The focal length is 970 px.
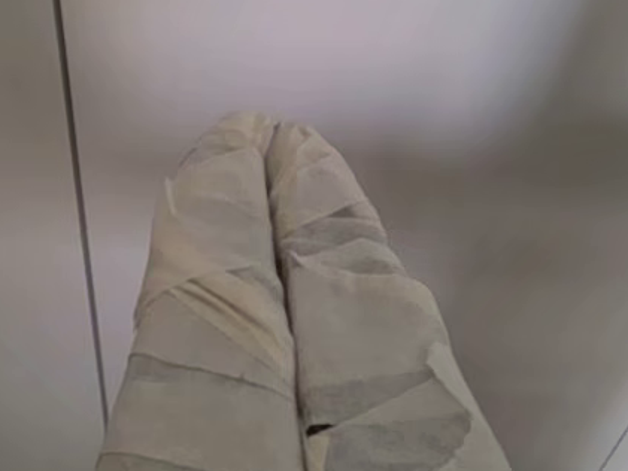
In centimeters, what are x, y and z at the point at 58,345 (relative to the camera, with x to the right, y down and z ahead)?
(-21.8, 9.2, 80.1)

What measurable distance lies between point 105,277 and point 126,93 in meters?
0.19

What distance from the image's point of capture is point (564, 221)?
70.0 cm

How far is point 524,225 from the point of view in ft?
2.30

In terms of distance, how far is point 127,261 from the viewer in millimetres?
708

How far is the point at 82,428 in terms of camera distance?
2.969 ft

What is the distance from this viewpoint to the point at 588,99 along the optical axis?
0.61 m

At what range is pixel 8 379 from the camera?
840 millimetres

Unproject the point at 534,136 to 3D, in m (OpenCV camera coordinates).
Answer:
(0.134, -0.064, 0.635)

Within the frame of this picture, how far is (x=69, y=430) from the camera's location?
3.001 ft

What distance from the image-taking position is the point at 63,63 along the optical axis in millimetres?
569

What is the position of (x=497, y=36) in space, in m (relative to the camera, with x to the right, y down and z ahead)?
(0.101, -0.115, 0.573)

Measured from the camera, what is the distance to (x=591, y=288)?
2.498 feet
